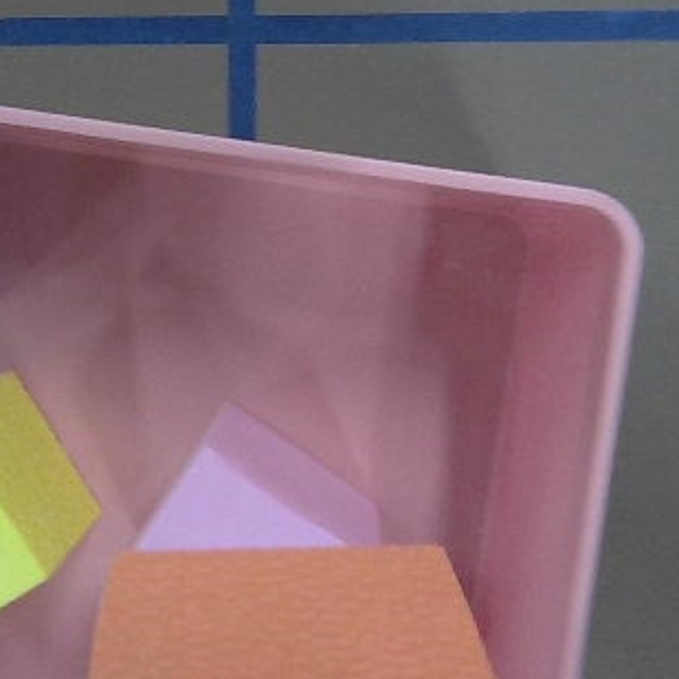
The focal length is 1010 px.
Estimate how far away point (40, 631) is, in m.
0.382
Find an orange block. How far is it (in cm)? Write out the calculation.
Location: (242, 655)
Opposite edges: (93, 655), (484, 655)
Apparent size = 484 − 93 = 391 px
Physical size ≈ 5.4 cm
Distance from the camera = focal length × physical size ÷ apparent size = 1010 × 5.4 ÷ 391 = 13.9 cm
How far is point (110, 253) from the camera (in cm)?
36.9
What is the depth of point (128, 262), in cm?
36.8
